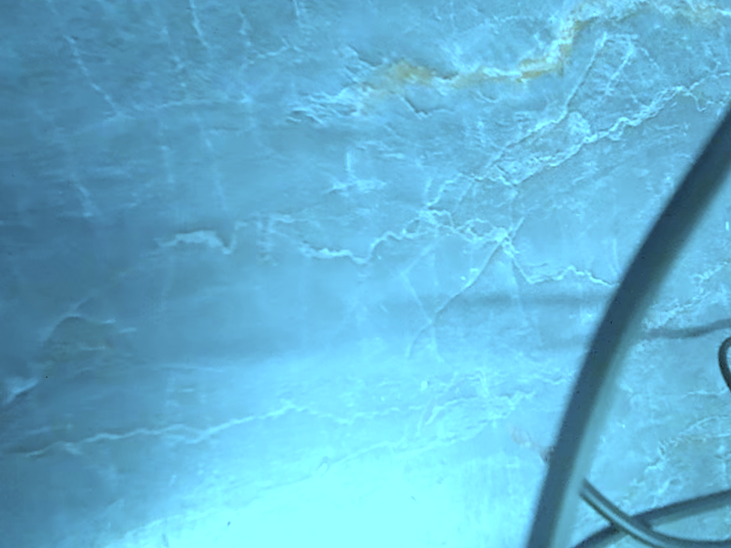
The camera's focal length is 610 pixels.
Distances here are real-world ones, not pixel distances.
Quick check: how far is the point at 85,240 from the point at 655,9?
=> about 19.6 centimetres
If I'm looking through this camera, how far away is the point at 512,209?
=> about 18.5 centimetres
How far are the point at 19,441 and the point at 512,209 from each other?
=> about 13.2 centimetres
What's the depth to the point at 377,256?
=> about 16.7 centimetres
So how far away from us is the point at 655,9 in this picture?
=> about 20.8 centimetres
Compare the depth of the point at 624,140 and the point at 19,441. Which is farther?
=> the point at 624,140
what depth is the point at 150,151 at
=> about 14.4 centimetres
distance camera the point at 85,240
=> about 14.0 centimetres
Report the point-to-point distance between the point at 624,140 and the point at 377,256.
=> about 10.3 centimetres
